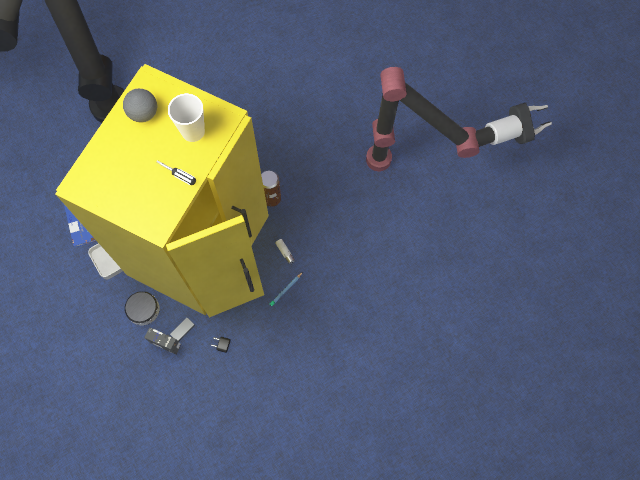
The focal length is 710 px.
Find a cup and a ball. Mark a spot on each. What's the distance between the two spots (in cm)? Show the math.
Cup: at (187, 113), depth ≈ 140.7 cm
Ball: at (140, 105), depth ≈ 138.1 cm
Offset in the image plane ≈ 8.7 cm
Depth offset = 140.7 − 138.1 = 2.6 cm
Total distance = √(offset in the image plane² + depth offset²) = √(8.7² + 2.6²) = 9.1 cm
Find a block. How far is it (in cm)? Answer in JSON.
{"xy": [182, 329], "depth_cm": 184.3}
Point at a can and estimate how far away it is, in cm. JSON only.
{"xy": [271, 187], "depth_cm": 185.0}
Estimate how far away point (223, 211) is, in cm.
155.5
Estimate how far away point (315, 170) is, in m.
2.011
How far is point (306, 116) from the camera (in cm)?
206.8
